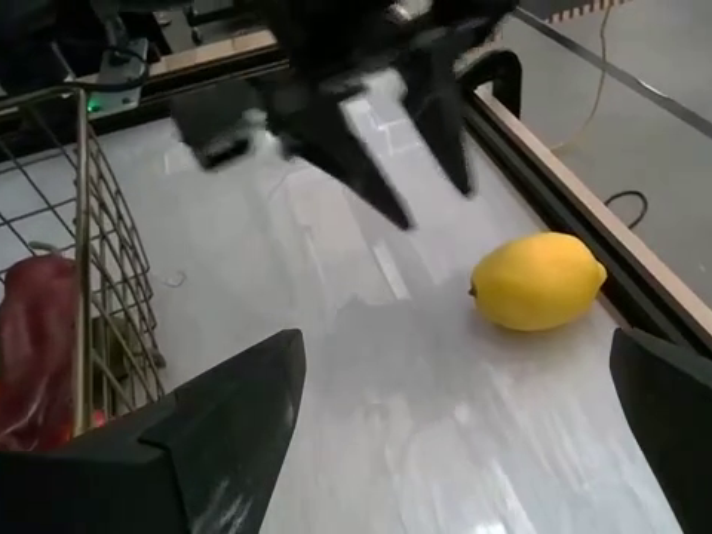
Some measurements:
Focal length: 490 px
Q: Need the left-right offset of the lemon at (537, 279) wrt the fingertips. Report lengths in mm. Roughly is fine. Count right as positive.
A: 52
Q: how far is the lemon at (537, 279) in front of gripper along the direction its pointing
Report lengths in mm. Roughly is fine.
A: 132
